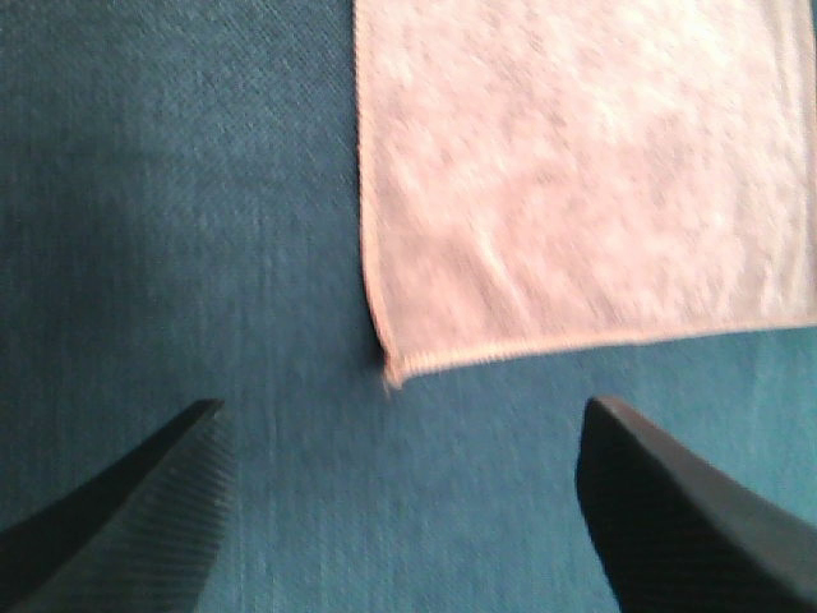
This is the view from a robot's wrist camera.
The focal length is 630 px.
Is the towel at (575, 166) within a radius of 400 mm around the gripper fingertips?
yep

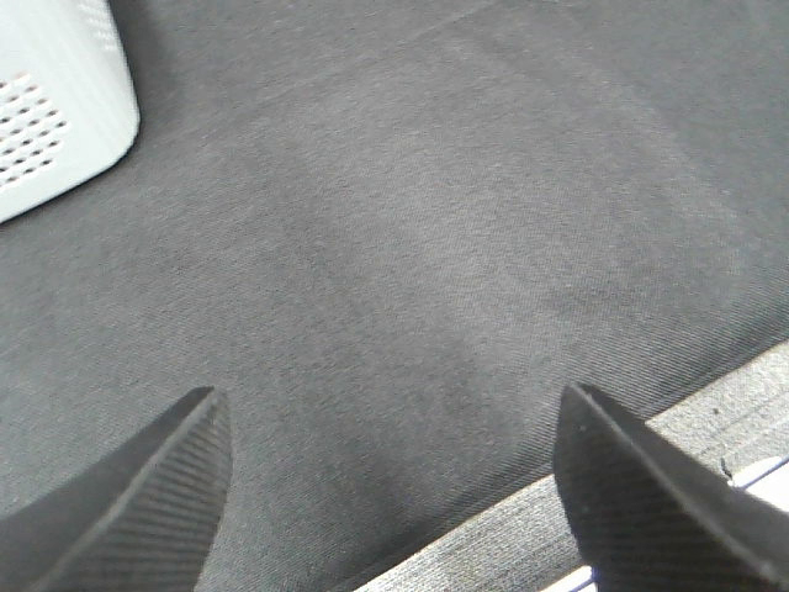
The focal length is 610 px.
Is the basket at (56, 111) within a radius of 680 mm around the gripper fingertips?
yep

